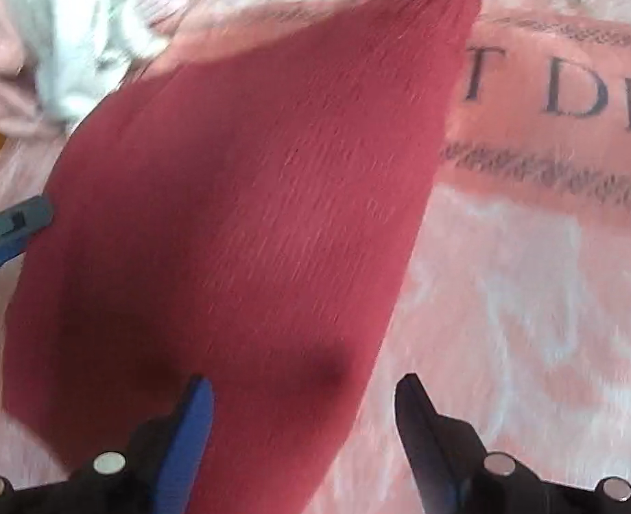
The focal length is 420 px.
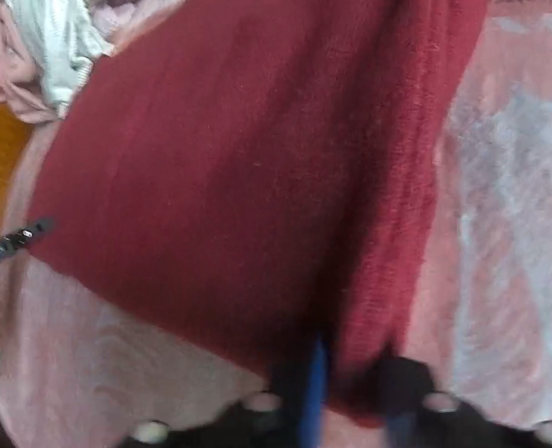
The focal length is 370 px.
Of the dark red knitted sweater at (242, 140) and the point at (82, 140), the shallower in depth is the dark red knitted sweater at (242, 140).
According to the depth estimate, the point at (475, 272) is 12 centimeters from the camera.
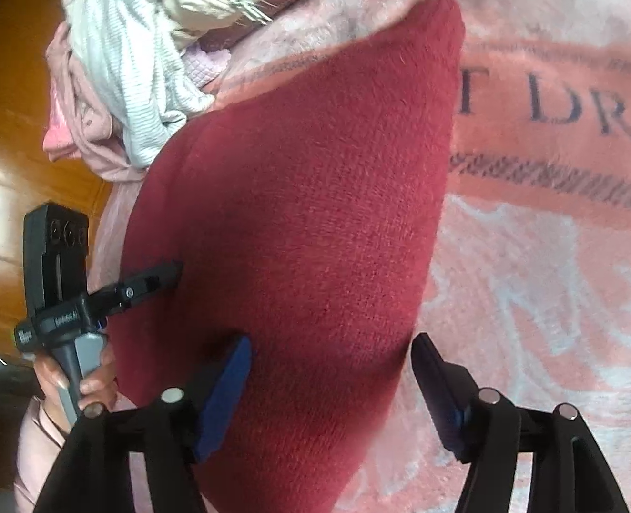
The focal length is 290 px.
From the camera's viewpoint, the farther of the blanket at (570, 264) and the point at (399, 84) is the point at (399, 84).
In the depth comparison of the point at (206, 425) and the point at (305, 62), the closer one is the point at (206, 425).
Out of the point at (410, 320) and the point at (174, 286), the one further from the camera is the point at (174, 286).
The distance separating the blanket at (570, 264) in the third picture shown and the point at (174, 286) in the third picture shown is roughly 22 centimeters.
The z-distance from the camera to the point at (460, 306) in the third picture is 12 centimeters.
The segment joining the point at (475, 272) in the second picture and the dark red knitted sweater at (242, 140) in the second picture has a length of 13 centimeters.
